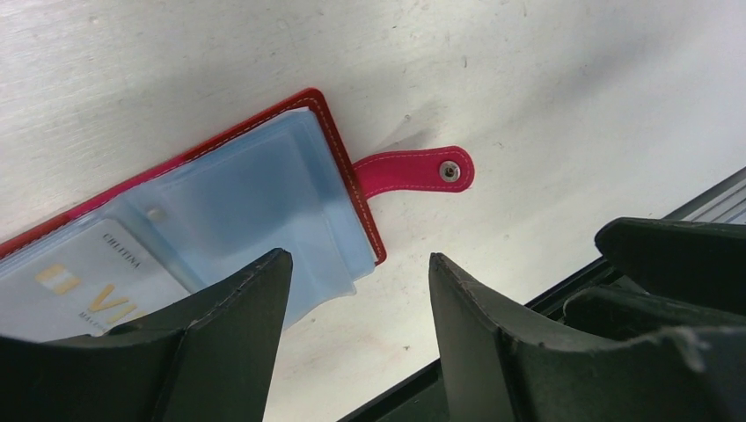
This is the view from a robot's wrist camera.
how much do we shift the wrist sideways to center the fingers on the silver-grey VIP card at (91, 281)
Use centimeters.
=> The arm's lateral step to align the jaws with the silver-grey VIP card at (91, 281) is 10.1 cm left.
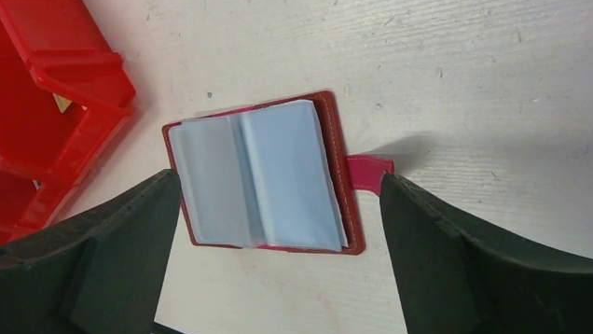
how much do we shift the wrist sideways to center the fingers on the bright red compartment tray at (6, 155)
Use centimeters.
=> The arm's lateral step to align the jaws with the bright red compartment tray at (6, 155) is 23.9 cm left.
